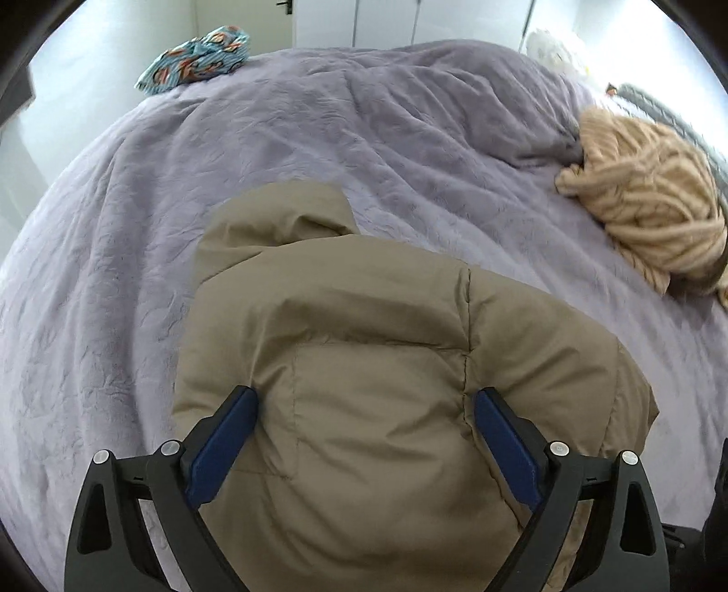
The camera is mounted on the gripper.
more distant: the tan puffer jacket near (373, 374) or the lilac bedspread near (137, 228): lilac bedspread
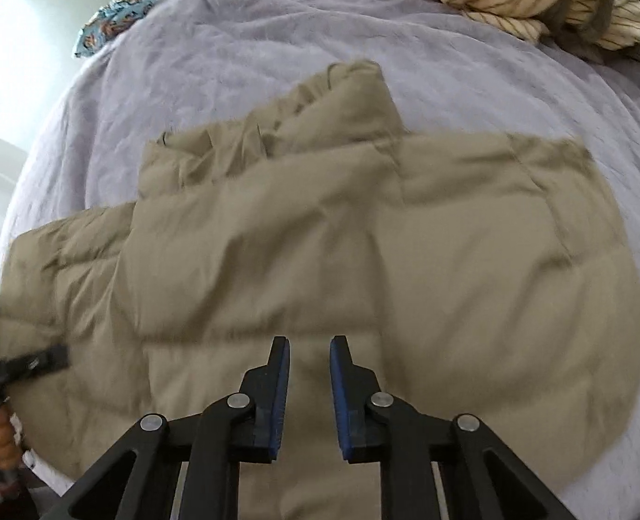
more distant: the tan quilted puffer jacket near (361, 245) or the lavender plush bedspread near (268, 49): lavender plush bedspread
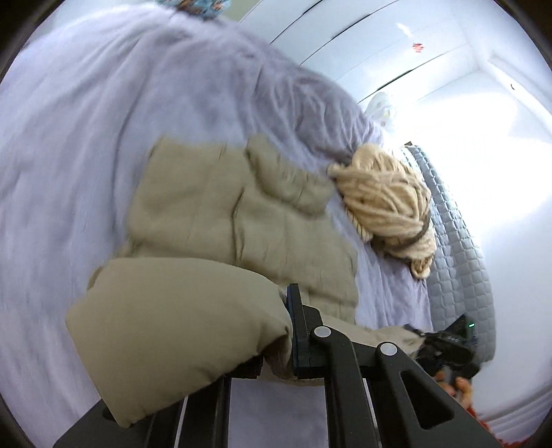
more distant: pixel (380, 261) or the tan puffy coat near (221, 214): pixel (380, 261)
